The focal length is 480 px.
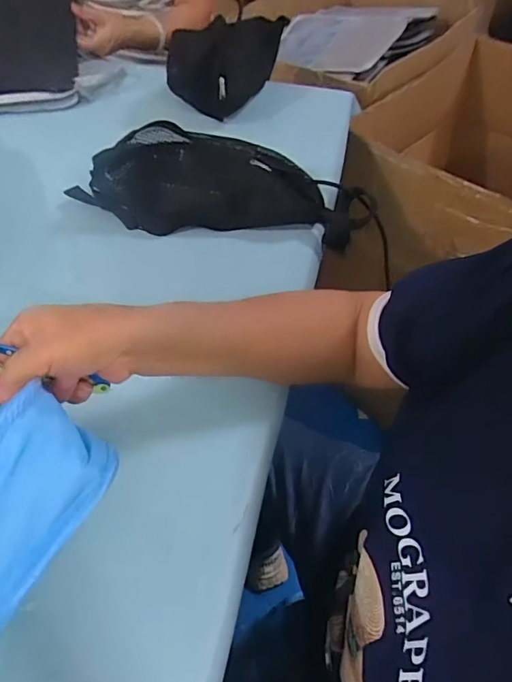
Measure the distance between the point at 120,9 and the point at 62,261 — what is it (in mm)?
848

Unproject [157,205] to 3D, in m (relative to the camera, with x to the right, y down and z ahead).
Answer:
(-0.117, -0.161, 0.571)

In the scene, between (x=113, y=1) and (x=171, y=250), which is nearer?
(x=171, y=250)

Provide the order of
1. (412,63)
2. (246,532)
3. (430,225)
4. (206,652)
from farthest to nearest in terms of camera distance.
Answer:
(412,63) → (430,225) → (246,532) → (206,652)

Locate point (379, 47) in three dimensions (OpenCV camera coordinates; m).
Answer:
(0.349, -0.831, 1.362)

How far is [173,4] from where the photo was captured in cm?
110.0

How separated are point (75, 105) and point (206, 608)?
733mm

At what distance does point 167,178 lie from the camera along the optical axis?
56.0cm

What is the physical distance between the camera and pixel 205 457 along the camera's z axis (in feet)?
1.332

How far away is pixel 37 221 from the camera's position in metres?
0.595

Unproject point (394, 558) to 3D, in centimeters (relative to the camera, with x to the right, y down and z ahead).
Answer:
(8.5, 13.4, 29.7)

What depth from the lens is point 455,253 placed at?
79.2cm

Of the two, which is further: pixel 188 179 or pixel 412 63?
pixel 412 63

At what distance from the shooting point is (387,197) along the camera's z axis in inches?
30.07

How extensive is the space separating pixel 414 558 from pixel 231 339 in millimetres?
188

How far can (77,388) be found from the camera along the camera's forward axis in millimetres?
329

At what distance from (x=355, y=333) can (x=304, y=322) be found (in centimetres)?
4.5

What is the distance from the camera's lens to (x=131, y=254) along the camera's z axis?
0.564m

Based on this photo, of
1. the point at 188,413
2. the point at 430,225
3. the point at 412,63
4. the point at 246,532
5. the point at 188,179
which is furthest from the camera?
the point at 412,63

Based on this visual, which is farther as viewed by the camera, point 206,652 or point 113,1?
point 113,1

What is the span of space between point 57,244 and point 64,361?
332 mm

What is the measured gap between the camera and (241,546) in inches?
14.35
